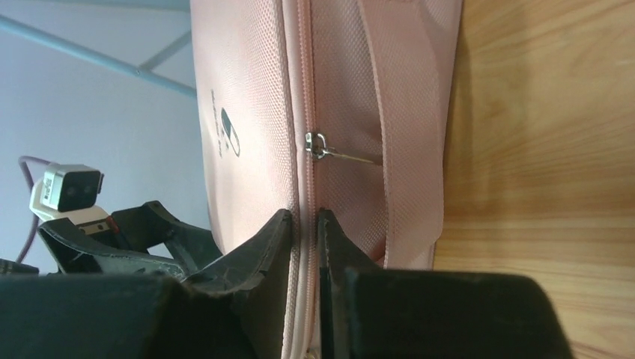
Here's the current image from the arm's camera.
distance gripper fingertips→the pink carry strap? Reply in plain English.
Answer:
Straight-line range from the fingertips to the pink carry strap: 8.3 centimeters.
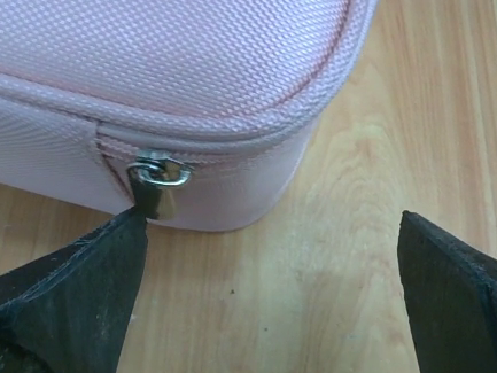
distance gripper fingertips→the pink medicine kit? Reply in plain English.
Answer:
Straight-line range from the fingertips to the pink medicine kit: 7.3 centimeters.
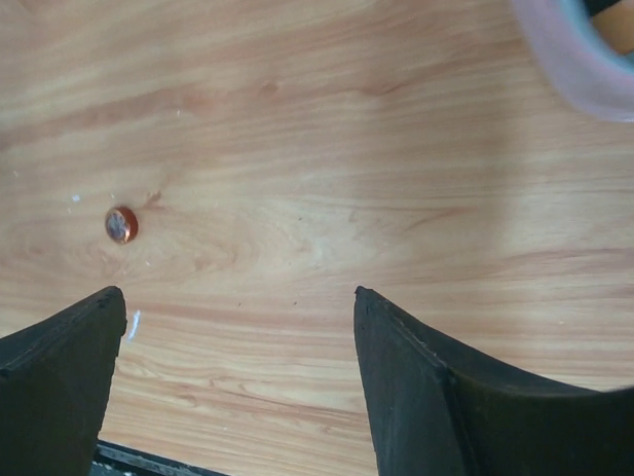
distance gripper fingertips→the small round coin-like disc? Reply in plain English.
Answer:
Straight-line range from the fingertips to the small round coin-like disc: 18.3 centimeters.
